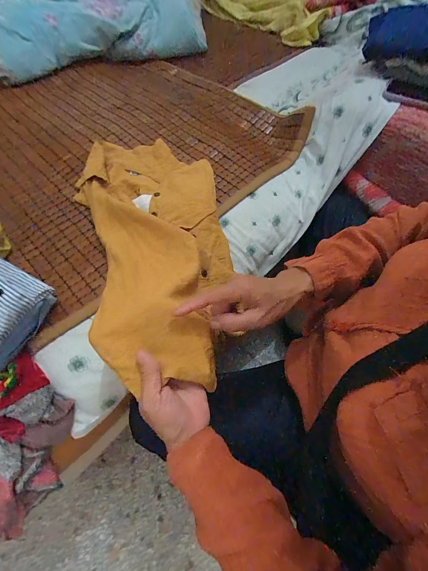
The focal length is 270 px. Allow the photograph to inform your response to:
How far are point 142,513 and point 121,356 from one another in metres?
0.621

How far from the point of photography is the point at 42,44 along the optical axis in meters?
0.752

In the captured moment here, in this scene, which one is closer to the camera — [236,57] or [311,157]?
[311,157]

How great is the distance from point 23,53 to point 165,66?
40.6 centimetres

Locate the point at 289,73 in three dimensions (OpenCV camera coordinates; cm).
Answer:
(26.6, -74.8, 93.9)

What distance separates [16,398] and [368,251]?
0.514 metres

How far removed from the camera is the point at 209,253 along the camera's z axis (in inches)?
18.76

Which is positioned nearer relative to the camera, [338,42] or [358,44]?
[358,44]

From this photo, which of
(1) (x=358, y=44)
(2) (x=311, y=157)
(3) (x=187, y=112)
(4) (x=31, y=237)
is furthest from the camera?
(1) (x=358, y=44)

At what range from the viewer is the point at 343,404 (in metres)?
0.233

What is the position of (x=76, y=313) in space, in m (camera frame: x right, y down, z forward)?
(-0.233, 0.048, 0.453)

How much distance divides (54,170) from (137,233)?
331 mm

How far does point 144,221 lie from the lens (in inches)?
18.82

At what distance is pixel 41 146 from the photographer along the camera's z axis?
0.663 m

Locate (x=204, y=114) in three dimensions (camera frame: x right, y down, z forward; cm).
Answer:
(-2.5, -46.8, 72.8)

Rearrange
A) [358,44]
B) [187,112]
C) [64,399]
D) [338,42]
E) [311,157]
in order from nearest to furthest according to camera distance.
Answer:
[64,399] → [311,157] → [187,112] → [358,44] → [338,42]

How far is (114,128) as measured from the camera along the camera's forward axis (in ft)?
2.224

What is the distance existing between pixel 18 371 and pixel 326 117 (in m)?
0.774

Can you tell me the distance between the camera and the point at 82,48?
807 millimetres

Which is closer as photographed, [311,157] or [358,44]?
[311,157]

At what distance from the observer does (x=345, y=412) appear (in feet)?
0.750

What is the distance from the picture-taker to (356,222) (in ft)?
2.065

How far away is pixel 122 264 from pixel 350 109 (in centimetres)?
58.7
